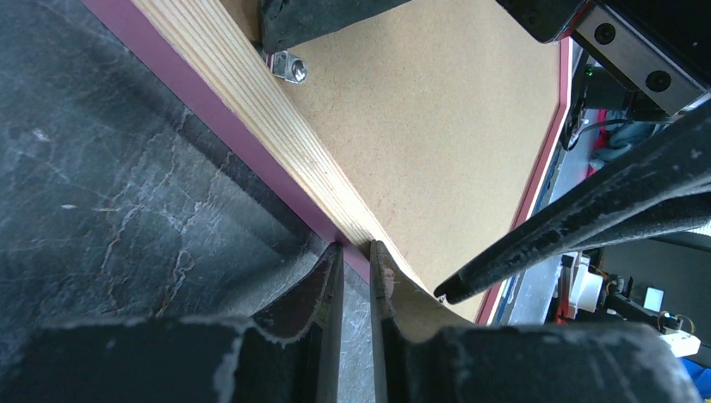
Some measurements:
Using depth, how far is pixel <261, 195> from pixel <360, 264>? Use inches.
My estimate is 2.1 in.
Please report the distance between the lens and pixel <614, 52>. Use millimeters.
108 mm or so.
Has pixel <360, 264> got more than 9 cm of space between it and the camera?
yes
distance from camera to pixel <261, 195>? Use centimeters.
The camera is 12.4 cm from pixel <261, 195>.
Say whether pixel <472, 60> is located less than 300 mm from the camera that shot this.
yes
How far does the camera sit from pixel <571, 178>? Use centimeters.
Roughly 70.7 cm.
